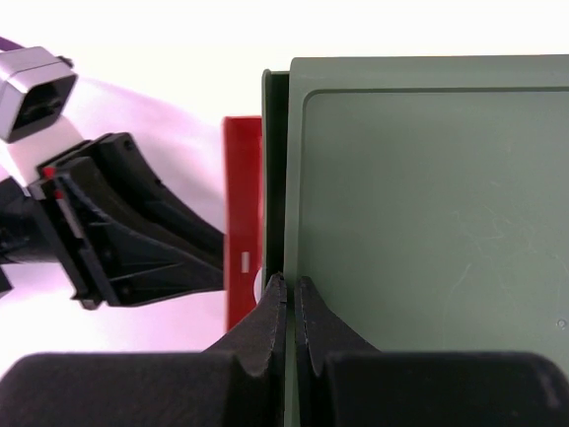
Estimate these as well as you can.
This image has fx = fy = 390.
does the camera sit more than 2 in from the spot at pixel <557, 110>
(Y/N)

Y

Can you estimate how far the spot at pixel <462, 93> is from the spot at pixel <406, 190>?

Estimated: 1.5 in.

is the spot at pixel <349, 38> closer than 32 in to the camera
(Y/N)

Y

I want to know how far the spot at pixel <228, 339> is from the camera.

Maybe 3.4 in.

I'm wondering how far the spot at pixel <228, 339> is from the spot at pixel <349, 38>.

Looks like 13.1 in.

For this image, determine the depth of the spot at pixel <462, 93>.

Estimated at 5.1 in.

I'd like the distance from the camera to the spot at pixel <175, 319>.

15.5 in from the camera.

